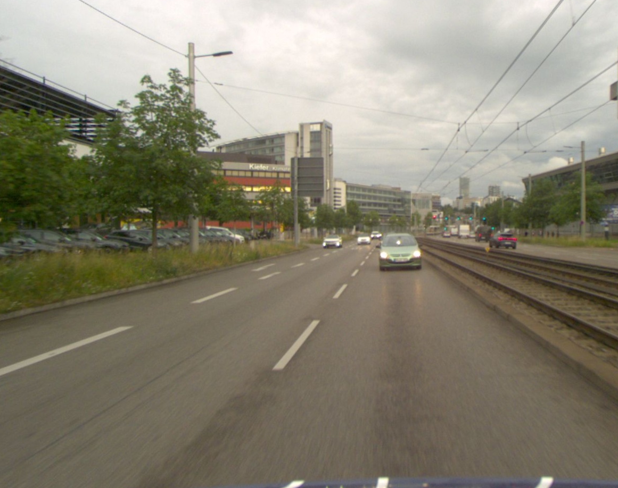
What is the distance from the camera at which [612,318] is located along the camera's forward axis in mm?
8320

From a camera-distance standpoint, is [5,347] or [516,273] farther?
[516,273]

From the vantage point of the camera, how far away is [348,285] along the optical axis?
15287 mm

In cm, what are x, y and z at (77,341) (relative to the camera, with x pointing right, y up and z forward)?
(-383, -166, 905)

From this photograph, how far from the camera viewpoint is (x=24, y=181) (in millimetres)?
11734

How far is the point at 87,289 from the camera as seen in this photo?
14.4 metres

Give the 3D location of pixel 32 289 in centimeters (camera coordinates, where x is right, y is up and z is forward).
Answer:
(-667, -114, 1332)

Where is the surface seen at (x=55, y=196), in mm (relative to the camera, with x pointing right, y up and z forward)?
(-5985, 1150, 12906)

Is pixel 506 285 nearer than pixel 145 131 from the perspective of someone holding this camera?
Yes

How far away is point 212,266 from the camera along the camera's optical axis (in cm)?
2319

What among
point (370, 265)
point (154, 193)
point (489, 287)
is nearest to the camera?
point (489, 287)

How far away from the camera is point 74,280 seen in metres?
14.5

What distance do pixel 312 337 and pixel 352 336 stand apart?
639mm

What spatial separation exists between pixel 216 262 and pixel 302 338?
1685cm

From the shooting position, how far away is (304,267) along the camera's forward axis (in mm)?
24662

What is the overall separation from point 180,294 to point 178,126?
7.64m

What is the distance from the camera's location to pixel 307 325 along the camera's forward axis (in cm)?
899

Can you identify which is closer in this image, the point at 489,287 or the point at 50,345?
the point at 50,345

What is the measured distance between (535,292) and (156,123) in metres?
17.4

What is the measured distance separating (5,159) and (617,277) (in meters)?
17.1

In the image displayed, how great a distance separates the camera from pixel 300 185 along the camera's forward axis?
46940 millimetres

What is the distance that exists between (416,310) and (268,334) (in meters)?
3.30

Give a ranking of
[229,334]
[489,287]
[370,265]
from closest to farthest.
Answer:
[229,334]
[489,287]
[370,265]
